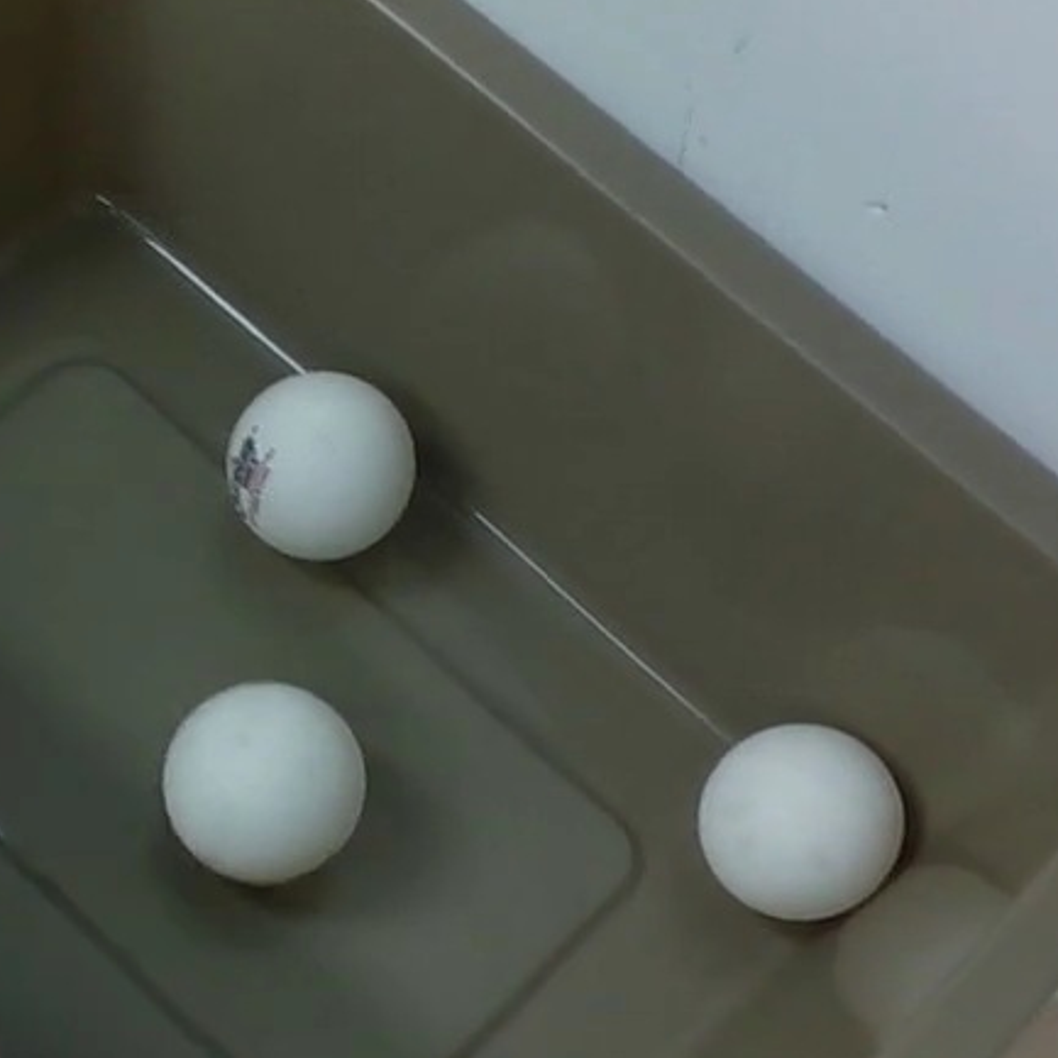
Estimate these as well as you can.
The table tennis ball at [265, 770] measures 4.0 cm across.
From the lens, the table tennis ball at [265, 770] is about 43.2 cm away.
